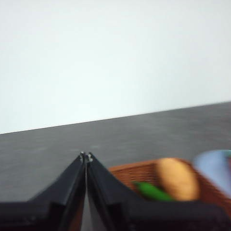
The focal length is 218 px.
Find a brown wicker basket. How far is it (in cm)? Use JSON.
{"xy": [130, 170], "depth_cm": 47.6}
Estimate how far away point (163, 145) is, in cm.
64.7
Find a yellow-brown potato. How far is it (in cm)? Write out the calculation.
Pixel: (176, 179)
Opposite edges: (160, 184), (195, 173)
Size in pixels = sqrt((195 - 160)^2 + (184 - 173)^2) = 37 px
True size ≈ 7.3 cm
Distance = focal length * true size / size in pixels = 218 * 7.3 / 37 = 43.0 cm
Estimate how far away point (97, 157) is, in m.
0.62
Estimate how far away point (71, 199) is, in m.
0.08
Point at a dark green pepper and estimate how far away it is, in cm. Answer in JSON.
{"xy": [154, 192], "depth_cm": 42.3}
